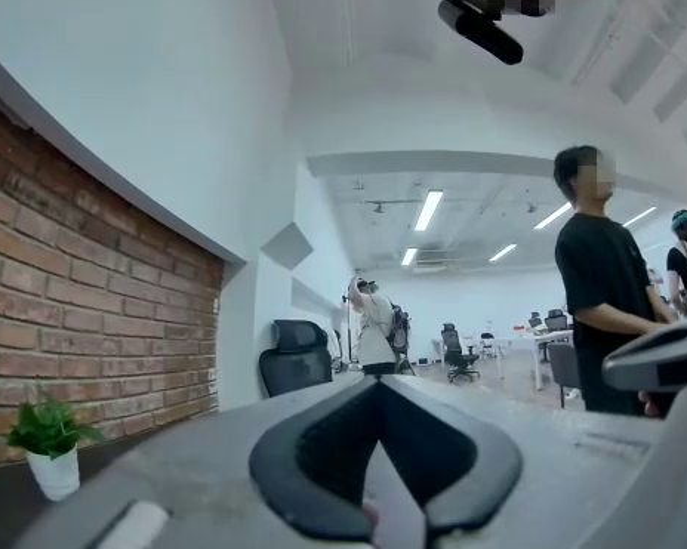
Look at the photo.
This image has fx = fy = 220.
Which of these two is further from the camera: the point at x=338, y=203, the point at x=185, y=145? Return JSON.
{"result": "point at x=338, y=203"}

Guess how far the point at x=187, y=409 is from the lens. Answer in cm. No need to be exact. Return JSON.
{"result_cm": 68}

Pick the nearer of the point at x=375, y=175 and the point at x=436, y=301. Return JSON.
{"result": "point at x=375, y=175"}

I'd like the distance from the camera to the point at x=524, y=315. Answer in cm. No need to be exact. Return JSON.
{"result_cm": 414}

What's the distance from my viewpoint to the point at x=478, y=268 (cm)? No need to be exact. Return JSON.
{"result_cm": 459}

